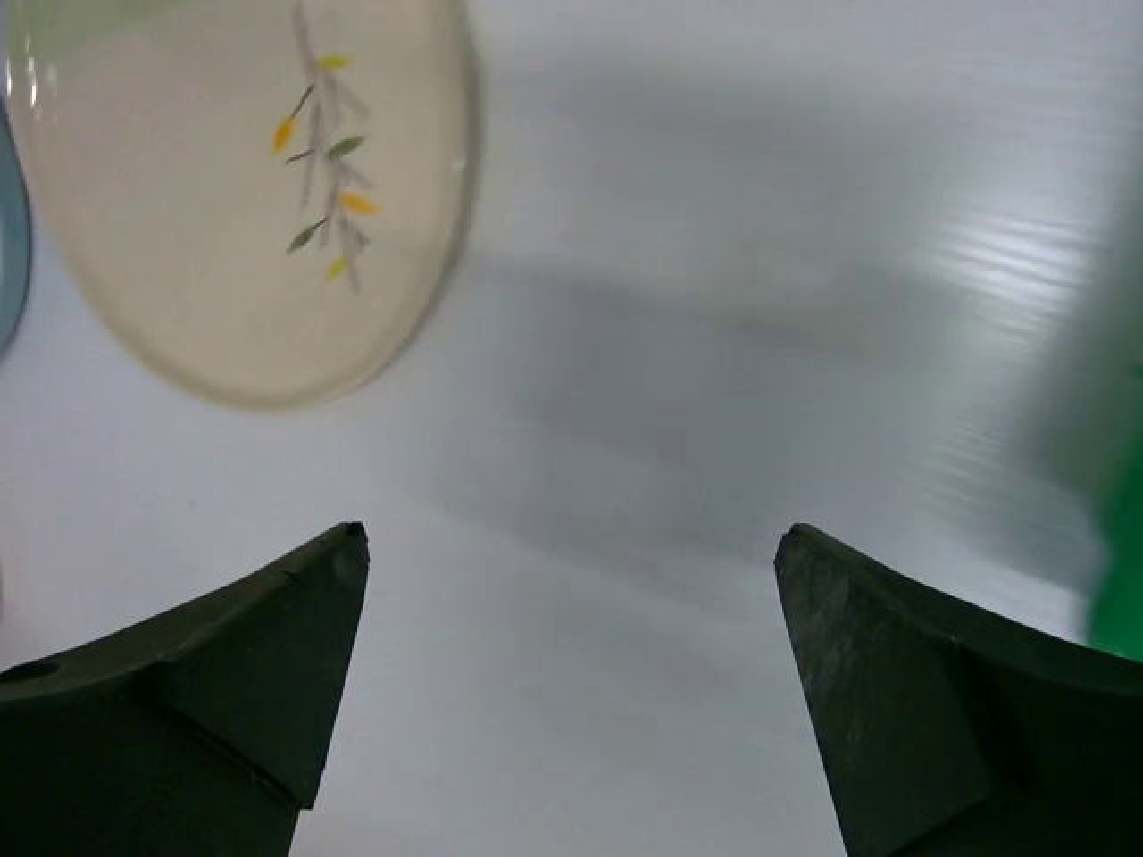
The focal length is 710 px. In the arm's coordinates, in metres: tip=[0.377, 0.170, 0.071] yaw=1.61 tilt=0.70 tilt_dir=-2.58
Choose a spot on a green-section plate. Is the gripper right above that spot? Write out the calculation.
Green-section plate: at (250, 179)
Spot straight below the gripper: (676, 441)
Offset right in the picture: about -0.162 m
Offset up in the picture: about 0.085 m
Picture right, in the arm's axes = (cos(yaw), sin(yaw)) = (cos(1.61), sin(1.61)) = (-0.039, 0.999)
Picture up, in the arm's axes = (-sin(yaw), cos(yaw)) = (-0.999, -0.039)
Move = offset right * picture right + offset up * picture up = -0.162 * (-0.039, 0.999) + 0.085 * (-0.999, -0.039) = (-0.079, -0.165) m
New position = tip + move = (0.377, 0.170) + (-0.079, -0.165) = (0.298, 0.005) m
Distance to move = sqrt((-0.079)^2 + (-0.165)^2) = 0.183 m
Lined up (within 0.02 m)? 0.183 >= 0.02, so no
